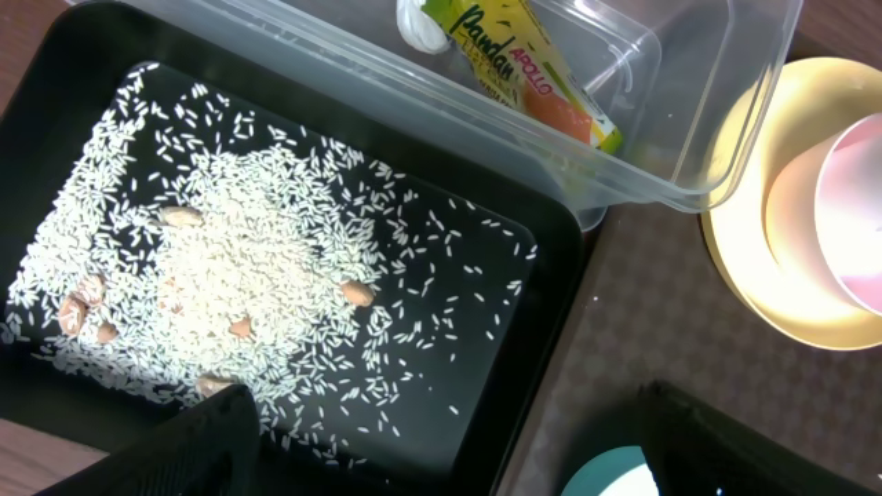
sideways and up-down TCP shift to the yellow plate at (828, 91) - right 25.2 centimetres and up 3.7 centimetres
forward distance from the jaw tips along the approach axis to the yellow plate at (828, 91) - 23.5 centimetres
